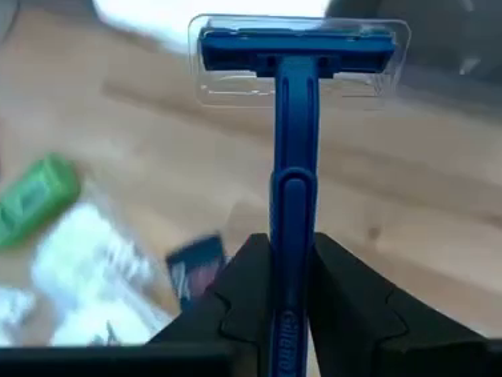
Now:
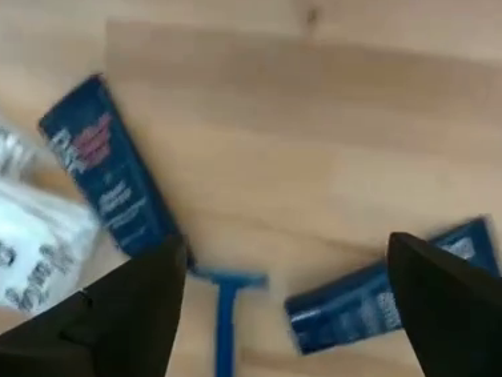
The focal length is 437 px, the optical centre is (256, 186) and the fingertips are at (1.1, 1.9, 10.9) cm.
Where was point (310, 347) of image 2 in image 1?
out of view
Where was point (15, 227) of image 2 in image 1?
[127, 325]
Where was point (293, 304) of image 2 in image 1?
out of view
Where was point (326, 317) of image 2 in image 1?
out of view
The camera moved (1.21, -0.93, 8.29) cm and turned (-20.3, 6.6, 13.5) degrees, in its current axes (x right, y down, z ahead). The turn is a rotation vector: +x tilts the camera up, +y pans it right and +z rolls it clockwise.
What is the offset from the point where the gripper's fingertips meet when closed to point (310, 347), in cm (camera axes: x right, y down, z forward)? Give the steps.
Match in image 1: out of view, so can't triangulate
Depth by eye ≈ 20.3 cm
Right of the camera = (x − centre x) × depth / focal length = (310 − 256) × 20.3 / 437 = 2.5 cm
Down from the camera = (y − centre y) × depth / focal length = (347 − 186) × 20.3 / 437 = 7.5 cm
Offset = (right, down, depth) − fingertips = (2.5, 7.5, 20.3) − (1.1, 1.9, 10.9) = (1.4, 5.6, 9.4) cm
Would the fingertips close on that exact spot? no
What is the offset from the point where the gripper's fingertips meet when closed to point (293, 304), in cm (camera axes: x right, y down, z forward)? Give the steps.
Match in image 1: out of view, so can't triangulate
Depth by eye ≈ 20.9 cm
Right of the camera = (x − centre x) × depth / focal length = (293 − 256) × 20.9 / 437 = 1.8 cm
Down from the camera = (y − centre y) × depth / focal length = (304 − 186) × 20.9 / 437 = 5.6 cm
Offset = (right, down, depth) − fingertips = (1.8, 5.6, 20.9) − (1.1, 1.9, 10.9) = (0.7, 3.7, 10.0) cm
Would the fingertips close on that exact spot? no
